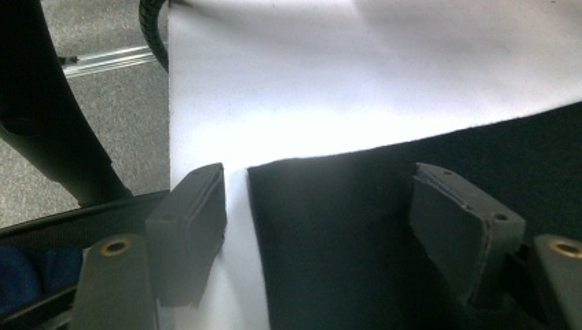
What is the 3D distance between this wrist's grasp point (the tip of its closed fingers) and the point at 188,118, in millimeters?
53

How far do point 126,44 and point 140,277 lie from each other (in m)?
1.30

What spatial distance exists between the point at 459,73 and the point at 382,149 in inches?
2.45

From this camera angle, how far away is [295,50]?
0.447 feet

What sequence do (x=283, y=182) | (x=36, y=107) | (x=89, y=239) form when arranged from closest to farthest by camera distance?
(x=283, y=182) < (x=36, y=107) < (x=89, y=239)

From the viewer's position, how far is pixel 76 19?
3.861 feet

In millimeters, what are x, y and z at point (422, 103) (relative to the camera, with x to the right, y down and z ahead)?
(54, -25, 123)

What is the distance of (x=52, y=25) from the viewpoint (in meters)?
1.16

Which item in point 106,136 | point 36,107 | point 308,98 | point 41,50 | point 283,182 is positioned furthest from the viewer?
point 106,136

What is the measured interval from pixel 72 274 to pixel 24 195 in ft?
2.91

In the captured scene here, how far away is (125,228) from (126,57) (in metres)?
1.02

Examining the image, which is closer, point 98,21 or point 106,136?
point 106,136

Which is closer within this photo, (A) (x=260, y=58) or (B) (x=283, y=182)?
(B) (x=283, y=182)

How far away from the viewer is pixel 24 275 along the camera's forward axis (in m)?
0.18

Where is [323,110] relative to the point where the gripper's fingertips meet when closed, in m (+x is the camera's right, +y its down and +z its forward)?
(0.004, -0.028, 0.006)

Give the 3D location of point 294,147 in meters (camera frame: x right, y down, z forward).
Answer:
(0.001, -0.006, 0.107)

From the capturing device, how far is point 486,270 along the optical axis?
65 mm

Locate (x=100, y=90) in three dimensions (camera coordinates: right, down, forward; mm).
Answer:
(-650, -254, 1016)

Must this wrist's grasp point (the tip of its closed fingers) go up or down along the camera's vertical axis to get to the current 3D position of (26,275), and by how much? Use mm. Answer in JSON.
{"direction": "down", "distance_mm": 62}

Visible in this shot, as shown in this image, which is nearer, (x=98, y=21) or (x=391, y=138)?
(x=391, y=138)

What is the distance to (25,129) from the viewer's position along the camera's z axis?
0.23m

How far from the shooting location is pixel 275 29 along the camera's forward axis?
14.5 cm

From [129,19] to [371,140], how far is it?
1.38m

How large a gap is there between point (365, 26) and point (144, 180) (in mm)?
865

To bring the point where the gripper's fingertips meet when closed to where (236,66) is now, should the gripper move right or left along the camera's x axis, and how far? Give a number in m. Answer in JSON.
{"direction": "left", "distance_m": 0.032}

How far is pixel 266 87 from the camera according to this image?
12.4 cm

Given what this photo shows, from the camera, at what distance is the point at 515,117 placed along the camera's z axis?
0.12 m
